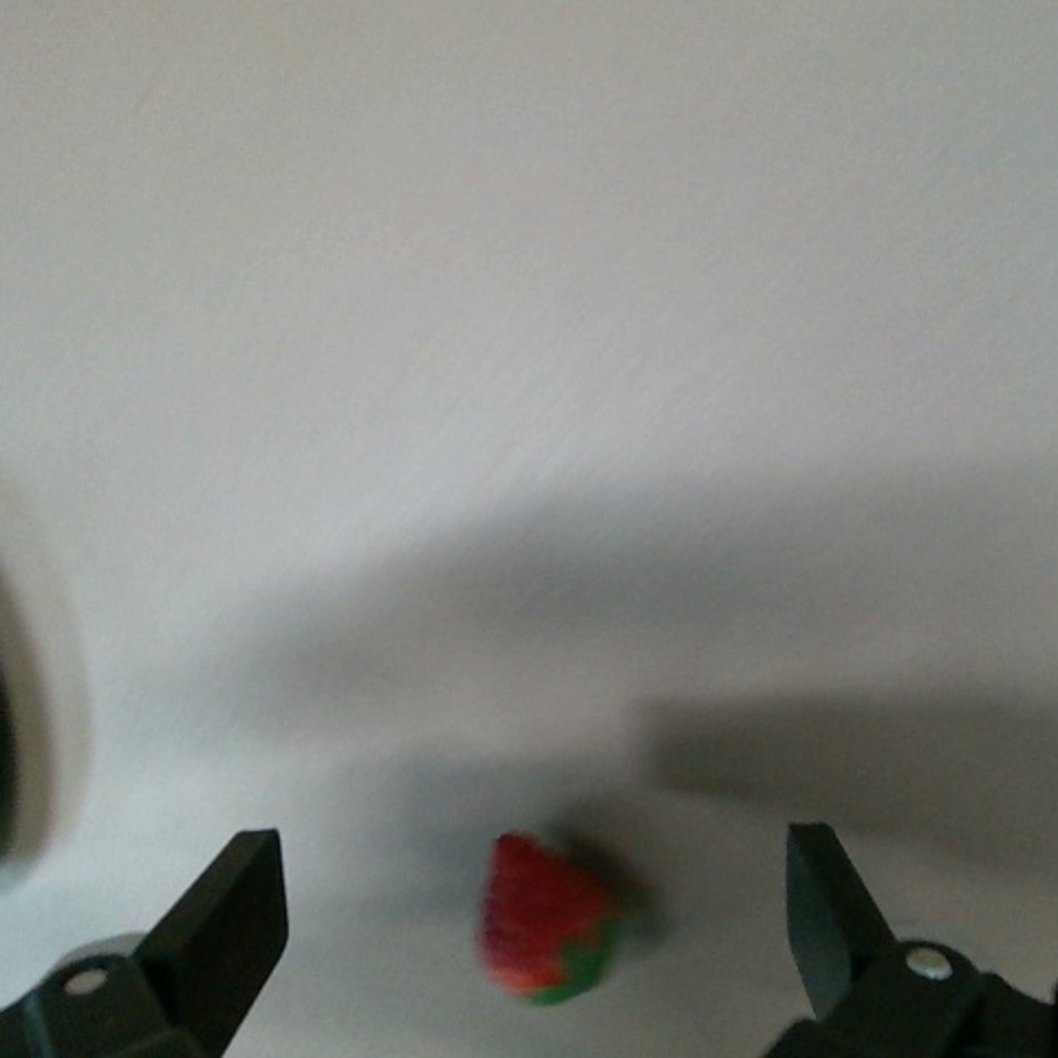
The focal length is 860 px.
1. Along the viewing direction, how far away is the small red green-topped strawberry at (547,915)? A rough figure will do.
Around 19 cm
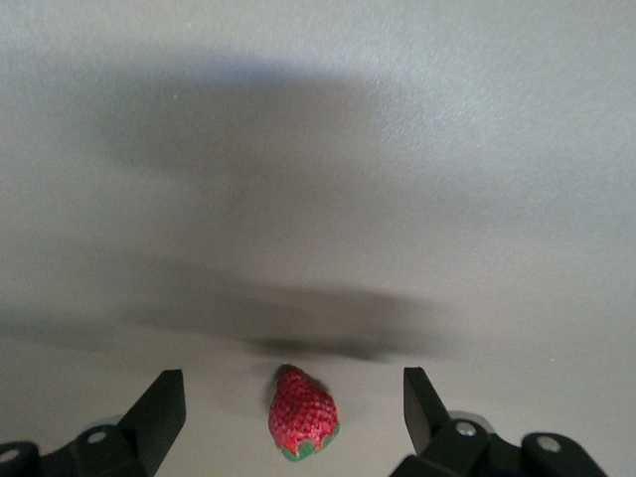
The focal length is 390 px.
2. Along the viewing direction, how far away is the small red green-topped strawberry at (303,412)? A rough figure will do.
Around 17 cm
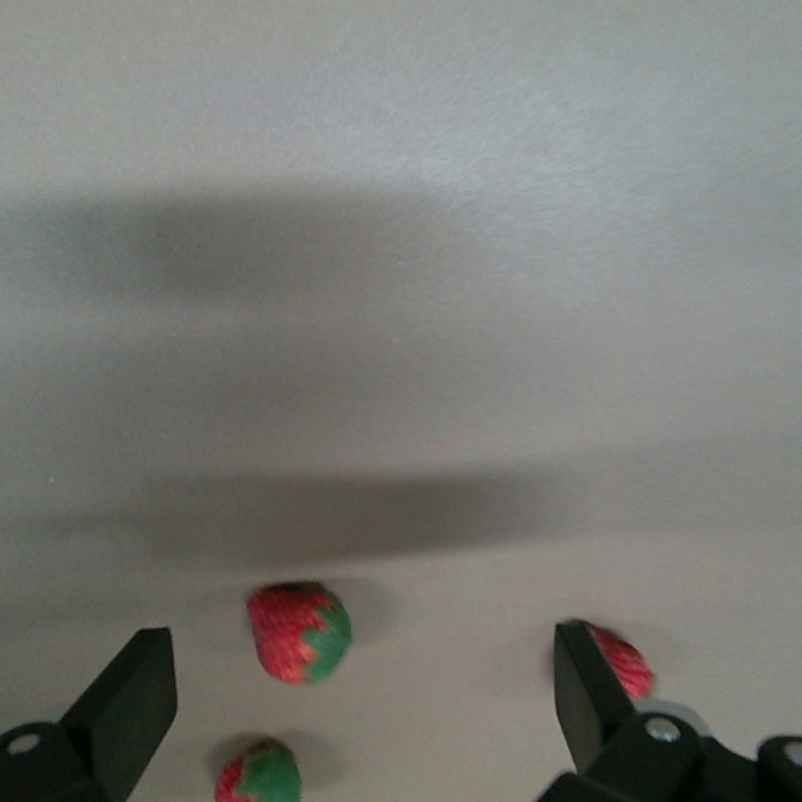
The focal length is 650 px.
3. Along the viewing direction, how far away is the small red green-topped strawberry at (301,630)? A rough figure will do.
Around 22 cm
